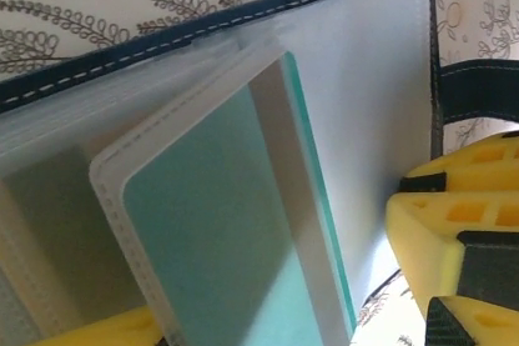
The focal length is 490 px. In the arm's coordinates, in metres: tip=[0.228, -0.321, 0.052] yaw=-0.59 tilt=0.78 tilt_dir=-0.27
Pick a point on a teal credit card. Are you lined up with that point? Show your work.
Teal credit card: at (227, 209)
Going straight down, the gripper lands at: (283, 297)
Error right in the image: about -0.013 m
Error up in the image: about 0.024 m
Image right, in the arm's axes = (cos(yaw), sin(yaw)) = (cos(-0.59), sin(-0.59)) = (0.831, -0.556)
Image up, in the arm's axes = (-sin(yaw), cos(yaw)) = (0.556, 0.831)
Move = error right * image right + error up * image up = -0.013 * (0.831, -0.556) + 0.024 * (0.556, 0.831) = (0.003, 0.027) m
Goal = tip + move = (0.228, -0.321) + (0.003, 0.027) = (0.231, -0.294) m
Length of the move = sqrt(0.003^2 + 0.027^2) = 0.027 m
Lined up (within 0.02 m)? 0.027 >= 0.02, so no
